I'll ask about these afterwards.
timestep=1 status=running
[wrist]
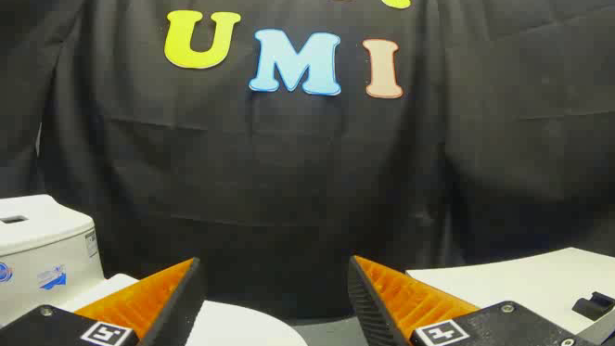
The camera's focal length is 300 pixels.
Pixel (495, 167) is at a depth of 978 mm.
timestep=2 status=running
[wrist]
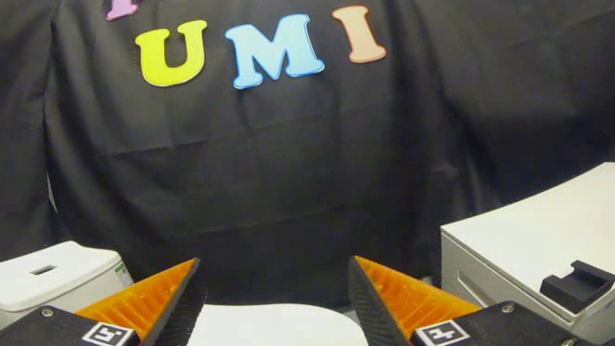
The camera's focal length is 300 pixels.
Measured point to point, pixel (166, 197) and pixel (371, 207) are 804 mm apart.
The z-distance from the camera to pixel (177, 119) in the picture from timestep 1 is 1072 mm.
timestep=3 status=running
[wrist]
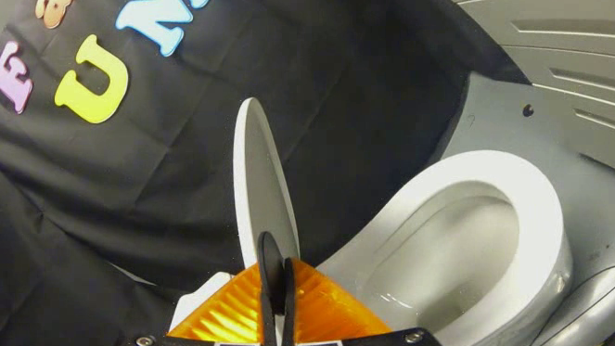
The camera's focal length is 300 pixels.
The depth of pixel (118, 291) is 950 mm.
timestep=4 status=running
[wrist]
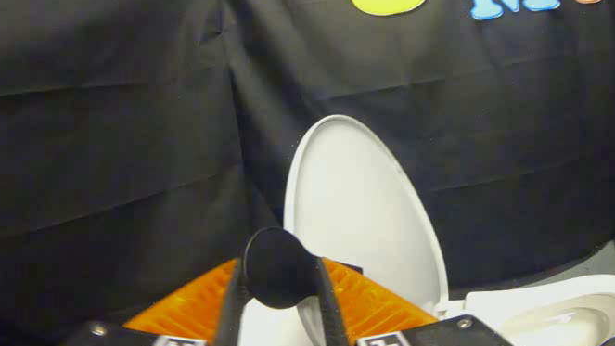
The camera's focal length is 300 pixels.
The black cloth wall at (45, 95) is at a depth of 521 mm.
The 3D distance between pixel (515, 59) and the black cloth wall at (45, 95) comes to 1367 mm.
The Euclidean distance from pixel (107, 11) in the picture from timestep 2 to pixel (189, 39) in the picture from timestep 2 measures 496 mm.
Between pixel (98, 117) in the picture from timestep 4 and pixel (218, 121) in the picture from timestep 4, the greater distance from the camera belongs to pixel (218, 121) in the picture from timestep 4.
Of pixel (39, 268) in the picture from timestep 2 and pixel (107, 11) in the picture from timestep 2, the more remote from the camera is pixel (107, 11) in the picture from timestep 2.
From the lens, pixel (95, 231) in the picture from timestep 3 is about 990 mm away.
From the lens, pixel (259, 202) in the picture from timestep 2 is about 1135 mm away.
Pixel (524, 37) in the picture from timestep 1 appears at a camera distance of 868 mm.
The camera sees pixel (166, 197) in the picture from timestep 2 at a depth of 1089 mm.
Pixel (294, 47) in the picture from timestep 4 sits 956 mm from the camera.
